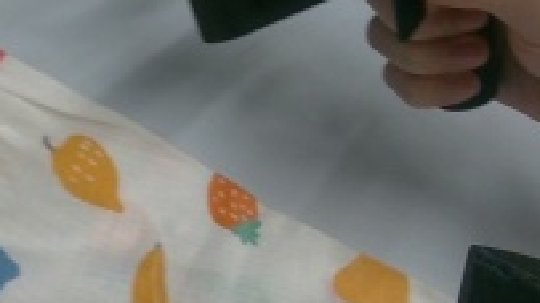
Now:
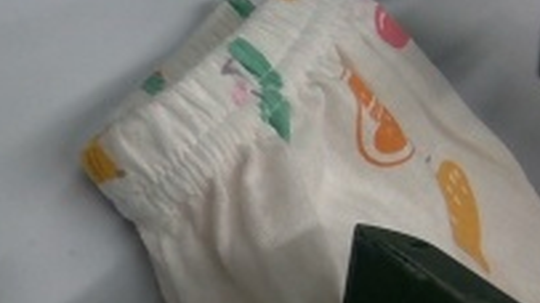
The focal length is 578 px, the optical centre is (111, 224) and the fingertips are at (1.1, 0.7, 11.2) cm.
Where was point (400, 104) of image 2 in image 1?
out of view
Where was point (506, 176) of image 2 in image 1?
[136, 135]
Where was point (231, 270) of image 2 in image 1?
out of view
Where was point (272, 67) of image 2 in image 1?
out of view
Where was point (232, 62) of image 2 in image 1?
out of view
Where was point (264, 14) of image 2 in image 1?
out of view
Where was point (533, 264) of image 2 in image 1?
[172, 197]
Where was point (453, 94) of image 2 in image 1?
[56, 85]
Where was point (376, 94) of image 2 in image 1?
out of view
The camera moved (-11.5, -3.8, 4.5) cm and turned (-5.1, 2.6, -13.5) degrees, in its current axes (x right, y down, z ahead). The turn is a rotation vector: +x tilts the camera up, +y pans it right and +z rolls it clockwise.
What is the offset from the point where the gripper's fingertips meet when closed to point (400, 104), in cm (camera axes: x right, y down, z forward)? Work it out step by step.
Same point in image 1: out of view, so can't triangulate
Depth ≈ 15.2 cm
Right of the camera = (x - centre x) * depth / focal length = (400 - 111) * 15.2 / 578 = 7.6 cm
Down from the camera = (y - centre y) * depth / focal length = (104 - 224) * 15.2 / 578 = -3.2 cm
From the fingertips = (right, down, depth) - fingertips = (7.6, -3.2, 15.2) - (1.1, 0.7, 11.2) = (6.5, -3.9, 4.0) cm
Would the fingertips close on that exact spot? no
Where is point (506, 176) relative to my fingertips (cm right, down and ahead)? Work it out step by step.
Same point in image 1: (136, 135)
Lens distortion: small
Without the rotation = (136, 135) rotated by (5.1, -2.6, 13.5) degrees = (137, 88)
Shift in x = 137 - 506 = -369 px
Pixels from centre = 137 - 111 = 26 px
Depth = (focal length * move right - pixels from centre * move ahead) / shift = (578 * (-11.5) - 26 * 4.5) / (-369) = (-6647 - 117) / (-369) = -6764 / (-369) = 18.3 cm
Right of the camera ≈ 12.7 cm
Down from the camera ≈ -1.5 cm
From the fingertips = (right, down, depth) - fingertips = (12.7, -1.5, 18.3) - (1.1, 0.7, 11.2) = (11.6, -2.2, 7.1) cm
Would the fingertips close on that exact spot? no
